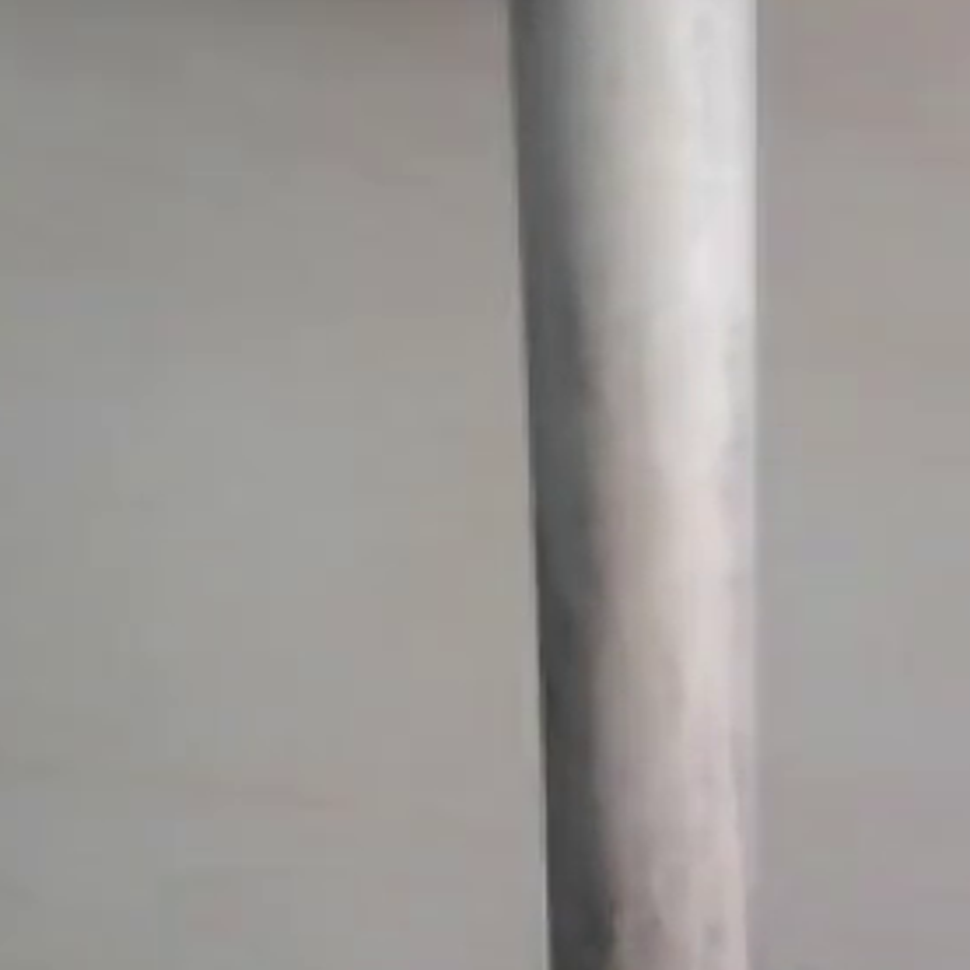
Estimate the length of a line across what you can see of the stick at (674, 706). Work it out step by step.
Actual span ≈ 1.2 cm
Edge pixels: (545, 708), (751, 705)
Span in the image = √((751 - 545)² + (708 - 705)²) = 206 px
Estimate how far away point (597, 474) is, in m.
0.095
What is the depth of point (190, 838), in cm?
28.1
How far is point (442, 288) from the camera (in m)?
0.281
